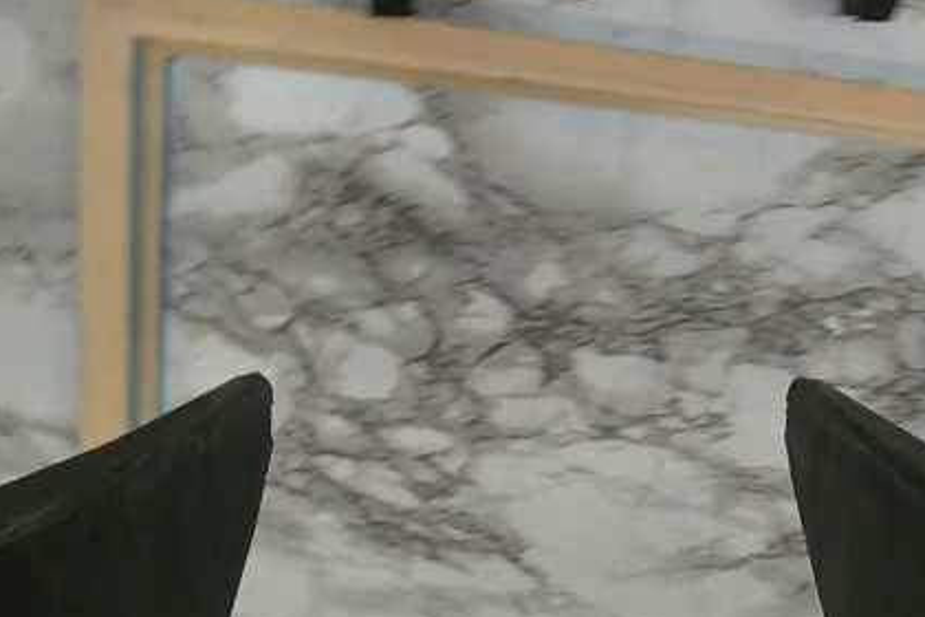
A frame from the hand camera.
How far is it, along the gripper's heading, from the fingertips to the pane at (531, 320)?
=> approx. 0.105 m
